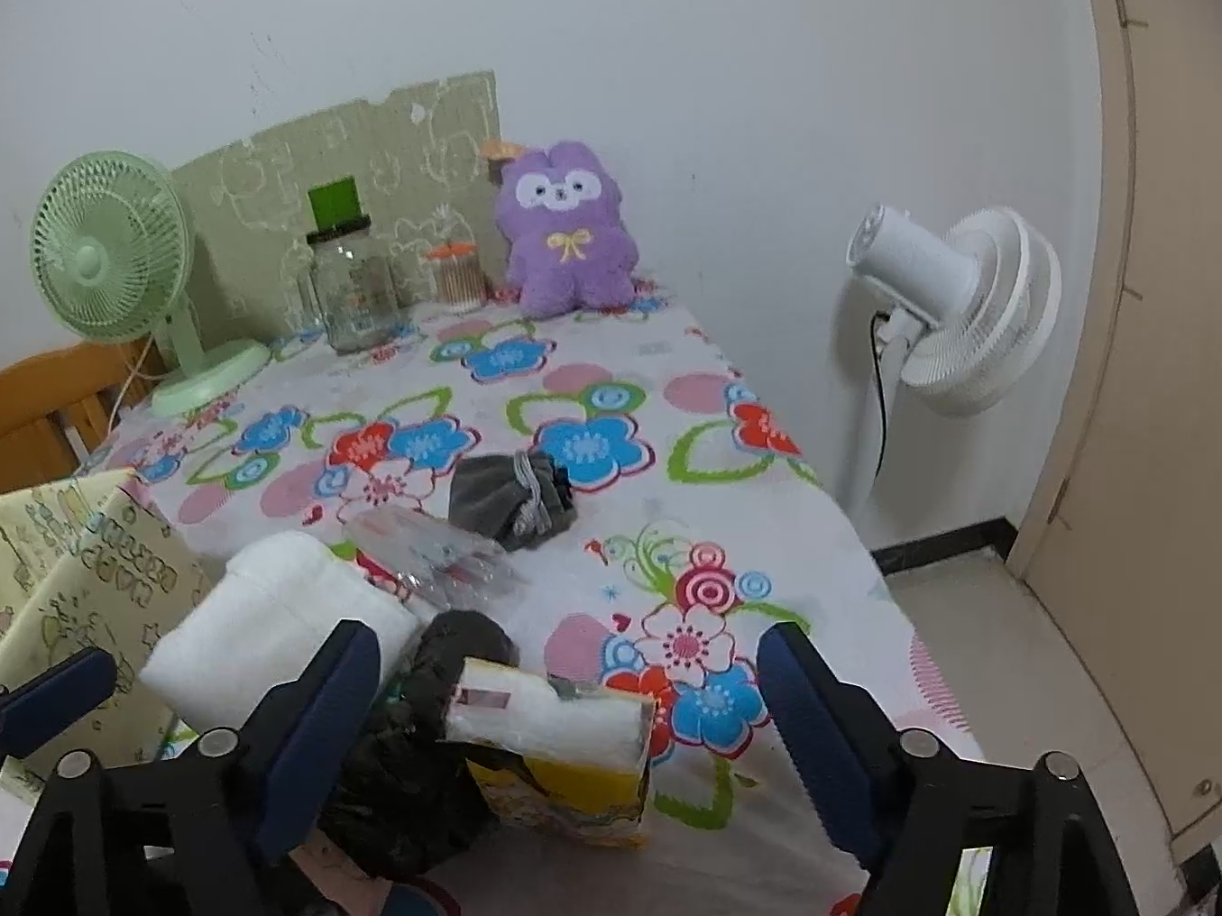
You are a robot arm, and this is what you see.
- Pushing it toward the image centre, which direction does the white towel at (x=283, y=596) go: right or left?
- Right
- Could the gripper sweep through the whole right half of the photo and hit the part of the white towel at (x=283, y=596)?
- No
